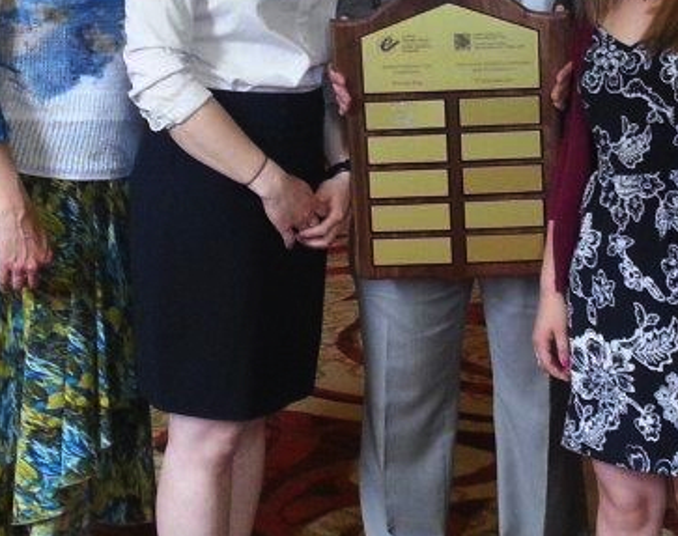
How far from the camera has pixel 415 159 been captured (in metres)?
2.33

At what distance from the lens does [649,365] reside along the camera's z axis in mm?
2044

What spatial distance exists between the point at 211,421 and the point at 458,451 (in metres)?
1.55

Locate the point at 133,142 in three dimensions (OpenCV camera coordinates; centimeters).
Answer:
(-33, -20, 237)

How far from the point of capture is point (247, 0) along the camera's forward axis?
2167mm

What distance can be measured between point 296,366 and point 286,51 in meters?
0.51

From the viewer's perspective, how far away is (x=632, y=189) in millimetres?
2035

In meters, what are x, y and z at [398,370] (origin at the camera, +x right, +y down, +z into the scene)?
(0.10, 0.18, 2.52)

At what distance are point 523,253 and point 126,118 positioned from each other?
0.68 metres

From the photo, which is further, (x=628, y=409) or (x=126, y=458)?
(x=126, y=458)

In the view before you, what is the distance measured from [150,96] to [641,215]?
0.73m

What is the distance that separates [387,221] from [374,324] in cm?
23

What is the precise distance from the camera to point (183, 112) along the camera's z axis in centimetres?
212

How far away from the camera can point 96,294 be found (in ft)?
7.90

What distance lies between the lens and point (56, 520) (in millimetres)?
2429

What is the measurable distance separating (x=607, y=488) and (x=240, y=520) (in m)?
0.66

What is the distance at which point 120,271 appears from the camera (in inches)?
95.8

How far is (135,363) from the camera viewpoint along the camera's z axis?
248 cm

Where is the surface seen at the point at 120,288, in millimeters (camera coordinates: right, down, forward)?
(-363, 33, 2436)
